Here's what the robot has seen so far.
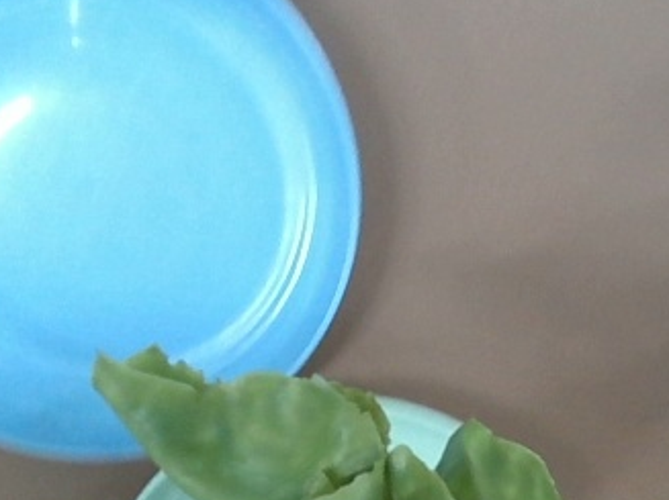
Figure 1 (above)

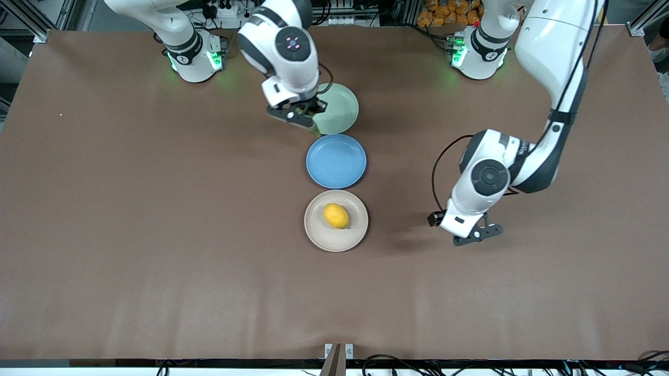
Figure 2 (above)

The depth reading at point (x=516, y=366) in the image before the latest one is thirty-two centimetres.
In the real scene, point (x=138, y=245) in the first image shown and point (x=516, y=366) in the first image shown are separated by sixteen centimetres, point to point.
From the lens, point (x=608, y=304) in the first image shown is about thirty-one centimetres away.
